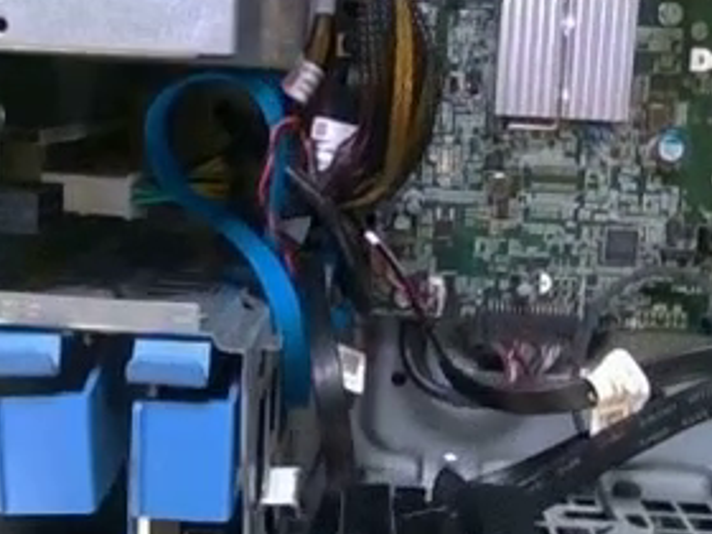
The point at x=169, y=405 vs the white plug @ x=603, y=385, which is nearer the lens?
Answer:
The point at x=169, y=405
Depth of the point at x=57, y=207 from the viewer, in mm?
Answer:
231 mm
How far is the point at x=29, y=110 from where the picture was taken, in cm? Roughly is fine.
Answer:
23 cm
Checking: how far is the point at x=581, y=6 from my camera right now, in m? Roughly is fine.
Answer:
0.32 m
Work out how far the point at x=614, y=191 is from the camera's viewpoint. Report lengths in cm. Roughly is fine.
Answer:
33 cm
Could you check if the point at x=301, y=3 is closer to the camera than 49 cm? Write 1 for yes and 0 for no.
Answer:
1
